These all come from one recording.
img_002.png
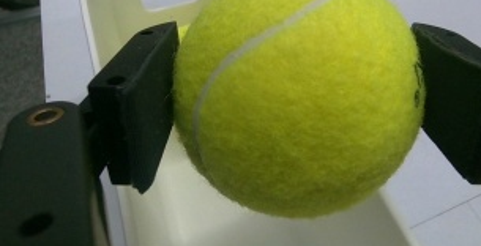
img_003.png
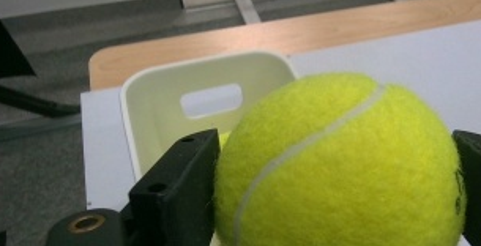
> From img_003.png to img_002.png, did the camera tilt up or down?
Down
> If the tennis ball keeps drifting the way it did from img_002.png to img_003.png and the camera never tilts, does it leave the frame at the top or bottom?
Bottom
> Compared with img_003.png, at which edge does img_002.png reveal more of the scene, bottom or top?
Bottom
